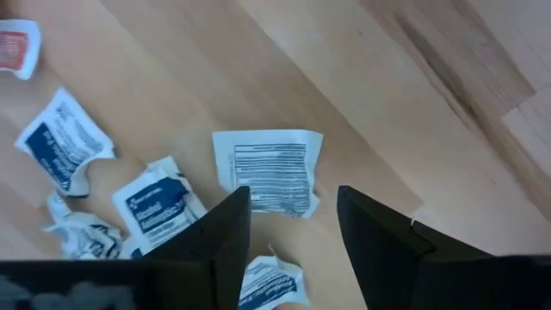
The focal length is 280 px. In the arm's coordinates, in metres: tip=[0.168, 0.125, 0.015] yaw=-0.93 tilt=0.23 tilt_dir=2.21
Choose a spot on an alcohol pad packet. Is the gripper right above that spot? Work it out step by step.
Alcohol pad packet: at (267, 158)
Where the gripper would land: (309, 174)
Offset right in the image ~ -0.020 m
Offset up in the image ~ 0.006 m
Image right, in the arm's axes = (cos(yaw), sin(yaw)) = (cos(-0.93), sin(-0.93)) = (0.598, -0.802)
Image up, in the arm's axes = (-sin(yaw), cos(yaw)) = (0.802, 0.598)
Move = offset right * image right + offset up * image up = -0.020 * (0.598, -0.802) + 0.006 * (0.802, 0.598) = (-0.007, 0.020) m
Target = tip + move = (0.168, 0.125) + (-0.007, 0.020) = (0.161, 0.145) m
Distance to move = sqrt((-0.007)**2 + 0.020**2) = 0.021 m
Lined up (within 0.02 m)? 0.021 >= 0.02, so no
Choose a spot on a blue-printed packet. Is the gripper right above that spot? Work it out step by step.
Blue-printed packet: at (64, 140)
Where the gripper would land: (309, 174)
Offset right in the image ~ -0.131 m
Offset up in the image ~ 0.009 m
Image right, in the arm's axes = (cos(yaw), sin(yaw)) = (cos(-0.93), sin(-0.93)) = (0.598, -0.802)
Image up, in the arm's axes = (-sin(yaw), cos(yaw)) = (0.802, 0.598)
Move = offset right * image right + offset up * image up = -0.131 * (0.598, -0.802) + 0.009 * (0.802, 0.598) = (-0.071, 0.110) m
Target = tip + move = (0.168, 0.125) + (-0.071, 0.110) = (0.097, 0.235) m
Distance to move = sqrt((-0.071)**2 + 0.110**2) = 0.131 m
Lined up (within 0.02 m)? 0.131 >= 0.02, so no
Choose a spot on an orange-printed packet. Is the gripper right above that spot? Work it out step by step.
Orange-printed packet: at (20, 30)
Where the gripper would land: (309, 174)
Offset right in the image ~ -0.139 m
Offset up in the image ~ 0.063 m
Image right, in the arm's axes = (cos(yaw), sin(yaw)) = (cos(-0.93), sin(-0.93)) = (0.598, -0.802)
Image up, in the arm's axes = (-sin(yaw), cos(yaw)) = (0.802, 0.598)
Move = offset right * image right + offset up * image up = -0.139 * (0.598, -0.802) + 0.063 * (0.802, 0.598) = (-0.033, 0.149) m
Target = tip + move = (0.168, 0.125) + (-0.033, 0.149) = (0.135, 0.274) m
Distance to move = sqrt((-0.033)**2 + 0.149**2) = 0.153 m
Lined up (within 0.02 m)? 0.153 >= 0.02, so no
